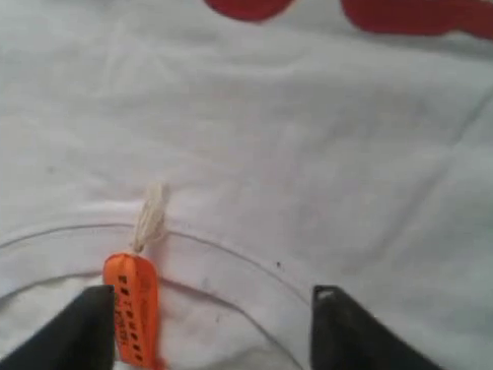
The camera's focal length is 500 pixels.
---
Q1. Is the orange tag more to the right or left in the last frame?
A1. left

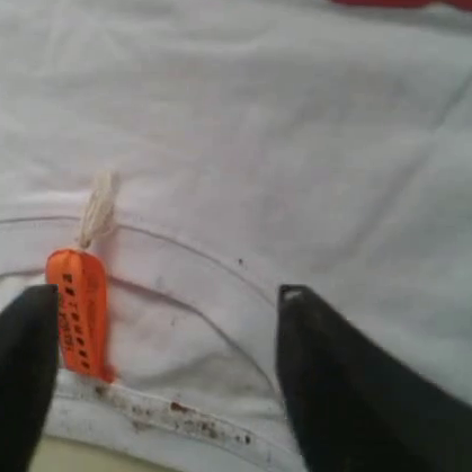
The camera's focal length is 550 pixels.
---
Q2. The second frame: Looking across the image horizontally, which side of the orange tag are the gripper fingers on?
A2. right

